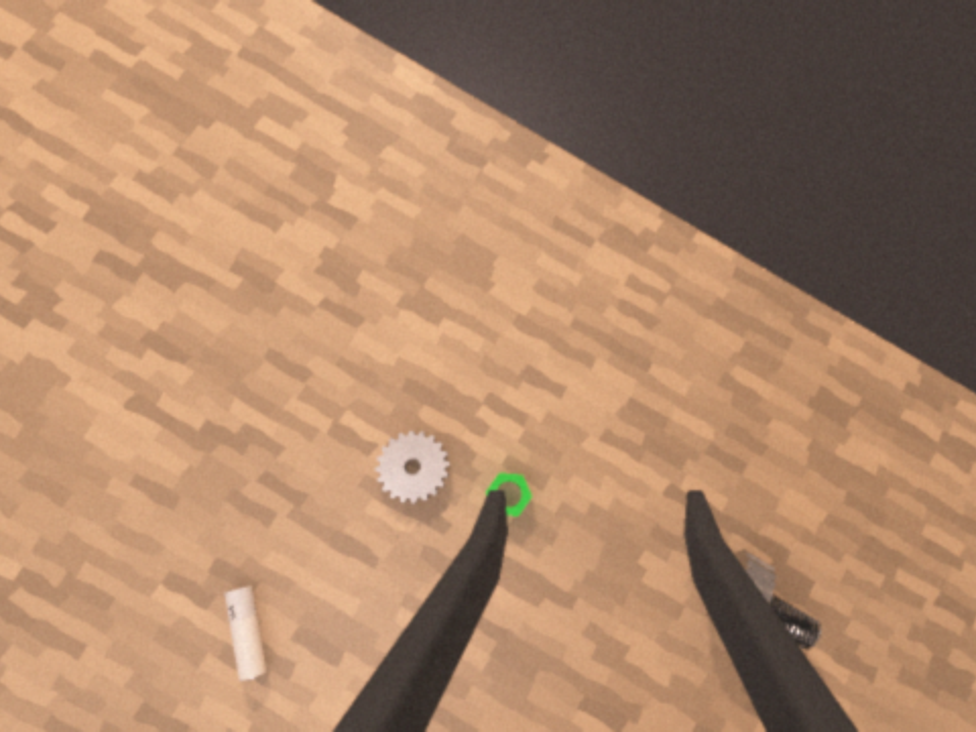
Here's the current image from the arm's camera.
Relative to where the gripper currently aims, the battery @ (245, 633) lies 8 inches left and 8 inches down.
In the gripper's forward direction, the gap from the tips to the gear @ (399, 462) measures 9 inches.
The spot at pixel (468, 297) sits 18 inches from the camera.
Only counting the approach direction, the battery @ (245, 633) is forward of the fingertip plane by 6 inches.
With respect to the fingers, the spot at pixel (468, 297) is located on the left.
